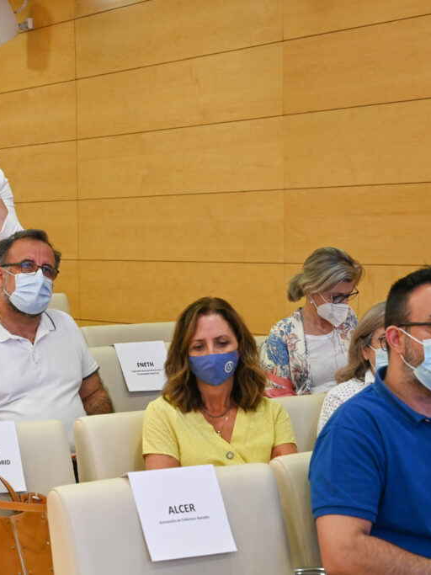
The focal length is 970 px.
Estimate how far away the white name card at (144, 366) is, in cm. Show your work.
Endpoints: (115, 351), (167, 351)
Real size: about 20.3 cm
Size in pixels = 167 - 115 = 52 px
Depth = focal length * real size / size in pixels = 970 * 20.3 / 52 = 378.7 cm
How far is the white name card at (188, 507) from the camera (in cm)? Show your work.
Endpoints: (169, 468), (194, 557)
Real size: about 19.0 cm
Size in pixels = sqrt((194 - 169)^2 + (557 - 468)^2) = 92 px
Depth = focal length * real size / size in pixels = 970 * 19.0 / 92 = 200.3 cm
